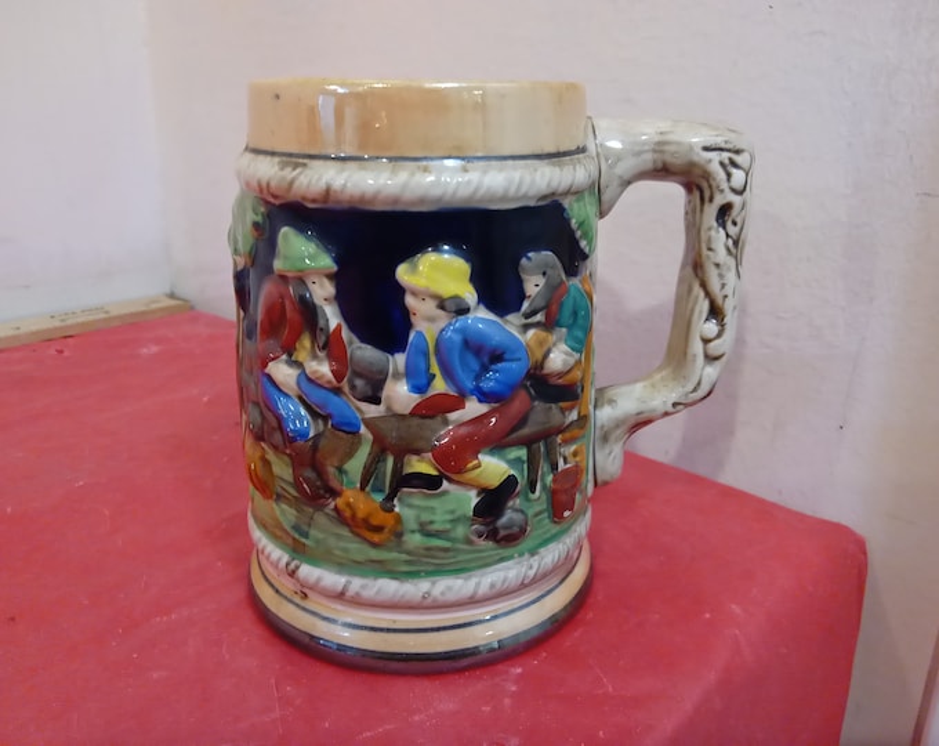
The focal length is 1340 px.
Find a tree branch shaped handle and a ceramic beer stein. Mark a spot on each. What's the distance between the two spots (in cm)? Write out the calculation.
Tree branch shaped handle: at (699, 268), depth ≈ 33.9 cm
Ceramic beer stein: at (449, 352), depth ≈ 29.5 cm
Gap in the image plane ≈ 6.7 cm
Depth gap = 33.9 - 29.5 = 4.4 cm
Distance = √(gap in the image plane² + depth gap²) = √(6.7² + 4.4²) = 8.0 cm
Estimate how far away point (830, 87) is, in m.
0.37
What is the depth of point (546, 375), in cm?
30.8
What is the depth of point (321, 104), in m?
0.29
